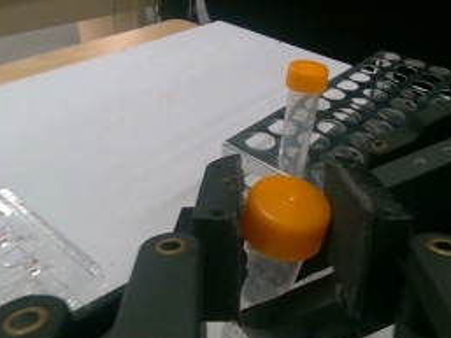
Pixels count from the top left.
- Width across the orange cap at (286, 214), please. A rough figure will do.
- Approx. 0.02 m.
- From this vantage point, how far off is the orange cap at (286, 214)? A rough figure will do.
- Approx. 0.09 m.
